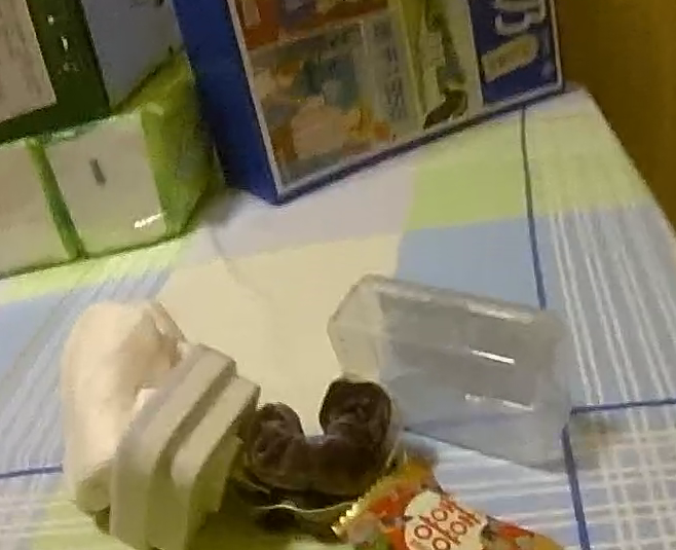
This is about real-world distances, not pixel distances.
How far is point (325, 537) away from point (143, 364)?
3.79 inches

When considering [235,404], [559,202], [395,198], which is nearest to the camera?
[235,404]

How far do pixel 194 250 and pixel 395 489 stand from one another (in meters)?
0.288

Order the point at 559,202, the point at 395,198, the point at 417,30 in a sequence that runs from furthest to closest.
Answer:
the point at 417,30 → the point at 395,198 → the point at 559,202

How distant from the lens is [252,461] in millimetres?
263

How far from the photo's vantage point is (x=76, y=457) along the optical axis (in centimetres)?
27.8

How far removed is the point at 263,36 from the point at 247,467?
316 millimetres

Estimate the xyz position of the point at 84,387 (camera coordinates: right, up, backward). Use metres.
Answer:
(-0.098, -0.040, -0.285)

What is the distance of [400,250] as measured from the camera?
442mm

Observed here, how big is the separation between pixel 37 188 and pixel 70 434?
281 millimetres

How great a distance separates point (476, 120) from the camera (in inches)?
23.65

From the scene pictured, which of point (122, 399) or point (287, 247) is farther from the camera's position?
point (287, 247)

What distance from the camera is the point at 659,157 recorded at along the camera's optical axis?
70.6cm

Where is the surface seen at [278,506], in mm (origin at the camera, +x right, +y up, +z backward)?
(-21, -80, -259)

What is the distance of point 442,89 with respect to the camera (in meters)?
0.573

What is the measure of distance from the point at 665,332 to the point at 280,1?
320mm

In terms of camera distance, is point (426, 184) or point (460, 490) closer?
point (460, 490)

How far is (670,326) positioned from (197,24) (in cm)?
36.5

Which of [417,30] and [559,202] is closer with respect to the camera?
[559,202]

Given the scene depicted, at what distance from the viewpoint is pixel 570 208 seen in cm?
44.7

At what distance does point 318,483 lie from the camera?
260 millimetres

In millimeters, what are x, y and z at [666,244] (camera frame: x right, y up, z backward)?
(175, 22, -391)

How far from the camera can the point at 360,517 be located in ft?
0.828
